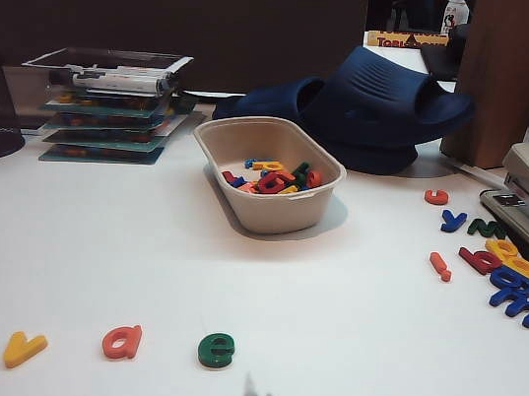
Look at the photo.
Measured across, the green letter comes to 0.023 m.
